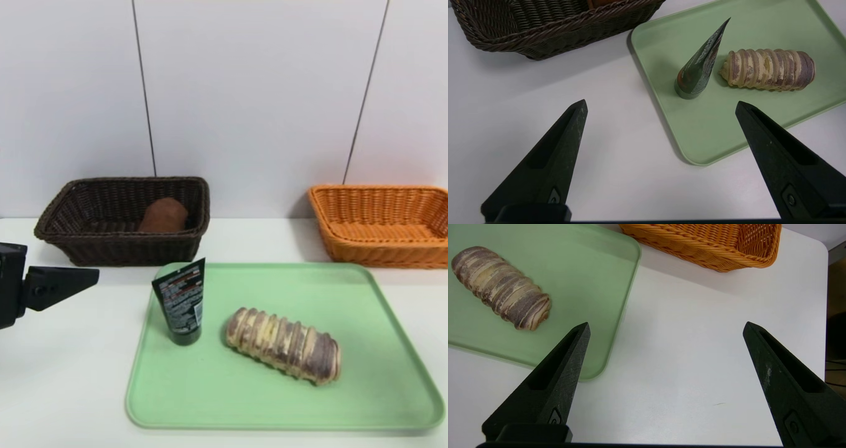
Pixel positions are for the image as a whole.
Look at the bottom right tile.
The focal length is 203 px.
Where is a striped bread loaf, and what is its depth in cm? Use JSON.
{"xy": [501, 287], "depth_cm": 28.1}
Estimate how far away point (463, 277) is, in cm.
28.2
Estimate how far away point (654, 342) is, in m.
0.344
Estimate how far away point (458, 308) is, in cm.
30.5
